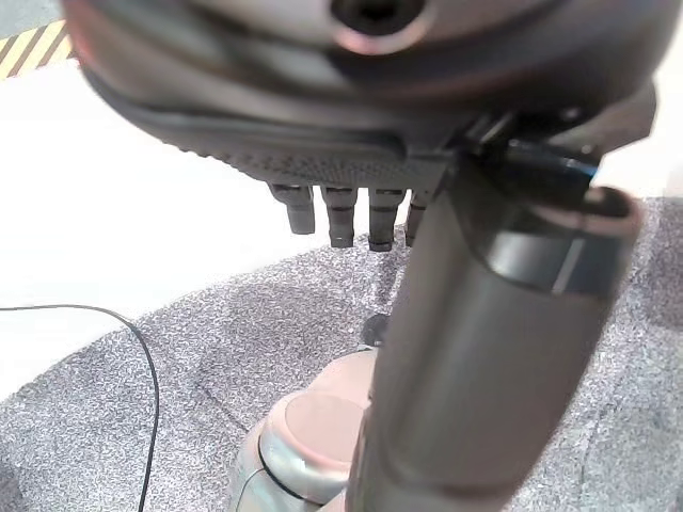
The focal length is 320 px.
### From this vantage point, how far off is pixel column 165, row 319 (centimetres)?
about 51.5cm

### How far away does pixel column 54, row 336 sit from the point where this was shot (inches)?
about 20.6in

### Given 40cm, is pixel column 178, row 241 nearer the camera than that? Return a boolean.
false

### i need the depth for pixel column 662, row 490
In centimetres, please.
about 47.7cm

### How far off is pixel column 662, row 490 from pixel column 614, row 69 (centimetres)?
about 70.6cm

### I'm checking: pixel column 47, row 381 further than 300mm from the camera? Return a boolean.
true

